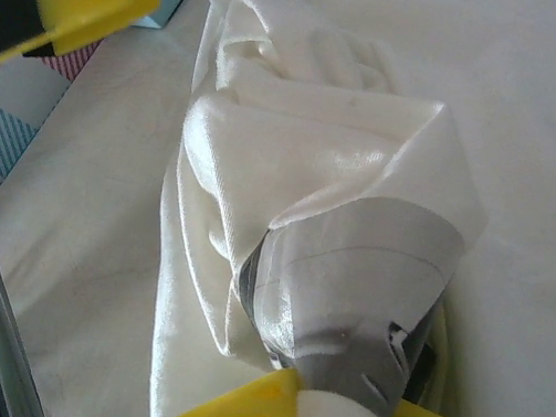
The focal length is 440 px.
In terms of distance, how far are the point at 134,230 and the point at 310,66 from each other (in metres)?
0.273

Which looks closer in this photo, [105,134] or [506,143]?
[506,143]

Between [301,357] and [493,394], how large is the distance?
0.123 metres

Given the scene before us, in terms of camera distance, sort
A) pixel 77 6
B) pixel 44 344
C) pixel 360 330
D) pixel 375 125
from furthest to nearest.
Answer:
1. pixel 44 344
2. pixel 77 6
3. pixel 375 125
4. pixel 360 330

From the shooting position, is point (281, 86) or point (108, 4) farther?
point (108, 4)

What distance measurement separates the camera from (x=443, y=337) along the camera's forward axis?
175 mm

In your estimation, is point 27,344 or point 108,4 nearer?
point 108,4

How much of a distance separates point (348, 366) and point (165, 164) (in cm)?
33.2

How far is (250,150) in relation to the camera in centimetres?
11.5

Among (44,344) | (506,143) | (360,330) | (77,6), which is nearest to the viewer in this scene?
(360,330)

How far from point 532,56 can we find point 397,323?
0.663ft

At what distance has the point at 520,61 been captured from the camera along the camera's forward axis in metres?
0.216

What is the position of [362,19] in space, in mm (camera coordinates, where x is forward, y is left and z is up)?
(283, -54, 122)

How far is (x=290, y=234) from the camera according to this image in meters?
0.089

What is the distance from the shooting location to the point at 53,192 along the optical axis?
1.622ft

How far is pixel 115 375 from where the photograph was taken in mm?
296

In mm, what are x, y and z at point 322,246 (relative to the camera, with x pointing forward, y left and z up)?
(81, -8, -7)

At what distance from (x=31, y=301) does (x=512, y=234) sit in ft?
1.359

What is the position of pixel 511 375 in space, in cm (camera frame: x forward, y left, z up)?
(15.7, -8.9, -6.4)

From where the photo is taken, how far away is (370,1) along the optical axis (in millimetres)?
287

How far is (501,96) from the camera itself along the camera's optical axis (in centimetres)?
21.2

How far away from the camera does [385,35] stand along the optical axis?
267mm

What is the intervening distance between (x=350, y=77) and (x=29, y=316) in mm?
399
